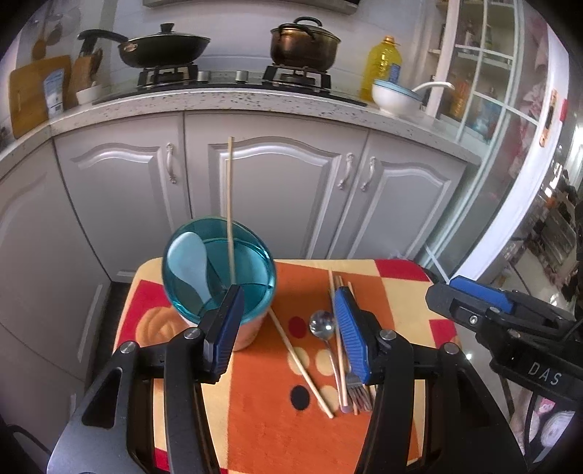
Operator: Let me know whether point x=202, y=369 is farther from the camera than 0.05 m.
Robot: Yes
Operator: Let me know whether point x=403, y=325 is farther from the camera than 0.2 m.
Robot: Yes
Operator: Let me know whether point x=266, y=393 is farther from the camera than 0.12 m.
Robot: Yes
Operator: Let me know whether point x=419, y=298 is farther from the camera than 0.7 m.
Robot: No
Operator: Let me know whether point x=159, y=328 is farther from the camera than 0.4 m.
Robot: No
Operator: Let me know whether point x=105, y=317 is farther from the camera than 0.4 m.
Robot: Yes
